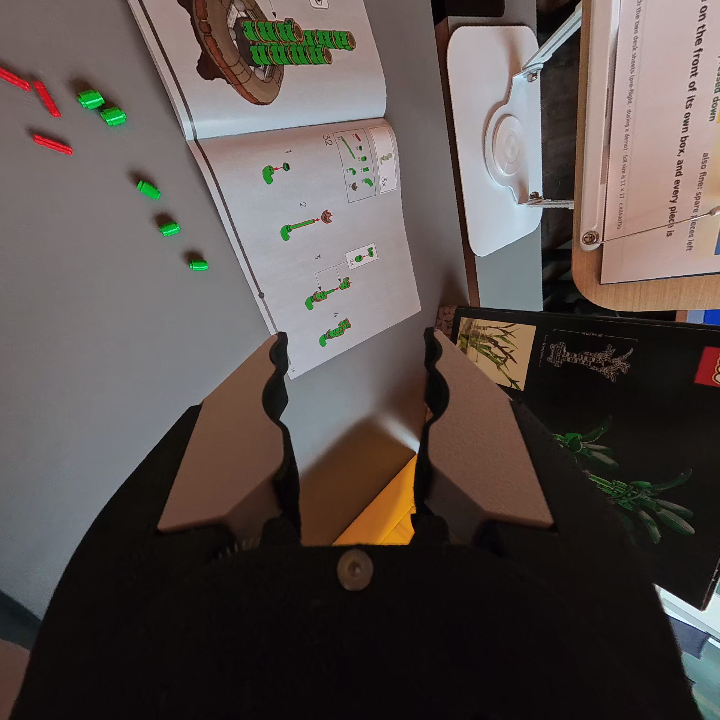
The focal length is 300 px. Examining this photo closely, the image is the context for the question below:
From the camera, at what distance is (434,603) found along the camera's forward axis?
4.6 cm

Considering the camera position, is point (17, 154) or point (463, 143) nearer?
point (17, 154)

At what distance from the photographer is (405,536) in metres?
0.325

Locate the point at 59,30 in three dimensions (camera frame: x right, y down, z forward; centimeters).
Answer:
(-16.5, -18.1, 16.6)

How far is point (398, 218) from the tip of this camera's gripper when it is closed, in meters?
0.213

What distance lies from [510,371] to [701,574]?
186 millimetres

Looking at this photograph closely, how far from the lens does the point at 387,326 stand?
33.8cm

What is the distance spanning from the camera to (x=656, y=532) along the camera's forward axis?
22.3cm

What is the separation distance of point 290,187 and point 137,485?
24.5 cm

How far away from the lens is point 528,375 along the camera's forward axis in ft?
0.952

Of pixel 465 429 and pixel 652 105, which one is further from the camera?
pixel 652 105

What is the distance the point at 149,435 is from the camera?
23.3cm

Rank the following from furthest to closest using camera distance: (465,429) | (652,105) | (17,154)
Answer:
(652,105) → (17,154) → (465,429)

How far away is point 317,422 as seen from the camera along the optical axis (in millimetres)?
316

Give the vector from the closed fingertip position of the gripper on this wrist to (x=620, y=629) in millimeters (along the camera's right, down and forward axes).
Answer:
(42, 55, -106)

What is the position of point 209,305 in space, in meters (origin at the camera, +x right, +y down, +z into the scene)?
(-0.118, -0.043, 0.236)

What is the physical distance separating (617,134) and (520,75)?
19.3 cm

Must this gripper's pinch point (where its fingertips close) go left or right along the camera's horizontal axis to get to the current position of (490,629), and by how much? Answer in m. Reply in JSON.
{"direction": "right", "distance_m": 0.021}

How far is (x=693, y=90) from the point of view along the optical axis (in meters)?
0.206

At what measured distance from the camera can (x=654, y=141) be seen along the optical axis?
0.224 meters

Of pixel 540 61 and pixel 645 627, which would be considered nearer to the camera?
pixel 645 627

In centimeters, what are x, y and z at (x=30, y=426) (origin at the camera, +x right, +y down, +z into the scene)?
(-21.2, 4.3, 19.5)

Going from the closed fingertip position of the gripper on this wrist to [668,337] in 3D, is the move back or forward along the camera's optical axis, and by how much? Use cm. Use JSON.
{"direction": "forward", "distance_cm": 5.8}

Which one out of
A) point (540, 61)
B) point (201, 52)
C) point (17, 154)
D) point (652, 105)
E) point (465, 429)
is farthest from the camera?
point (540, 61)

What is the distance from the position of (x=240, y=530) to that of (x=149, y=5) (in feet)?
0.957

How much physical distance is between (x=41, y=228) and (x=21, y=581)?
23.7 cm

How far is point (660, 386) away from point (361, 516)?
1.034 ft
